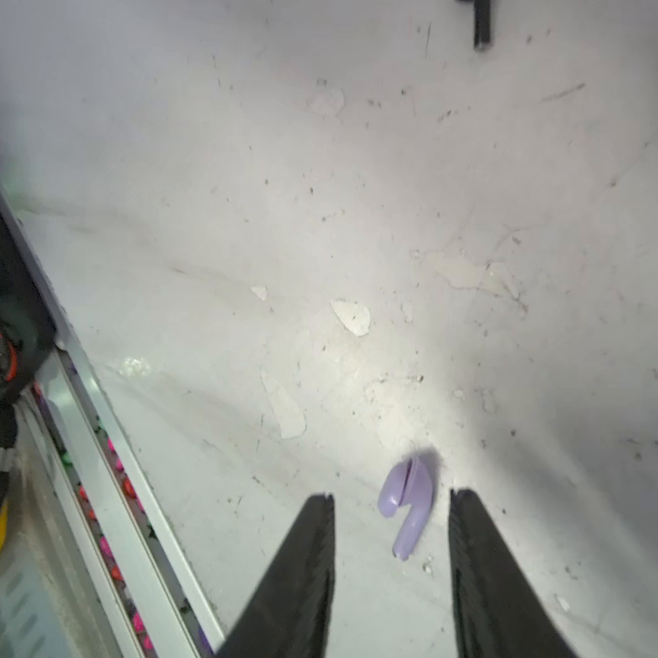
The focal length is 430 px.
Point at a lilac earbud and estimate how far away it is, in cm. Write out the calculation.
Location: (409, 481)
Opposite edges: (378, 499), (429, 513)
Size in pixels = sqrt((429 - 378)^2 + (513 - 499)^2) = 53 px
Real size: about 1.8 cm
Depth = focal length * real size / size in pixels = 430 * 1.8 / 53 = 14.6 cm
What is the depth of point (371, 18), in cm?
17.7
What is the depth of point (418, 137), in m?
0.163
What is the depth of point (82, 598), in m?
0.209
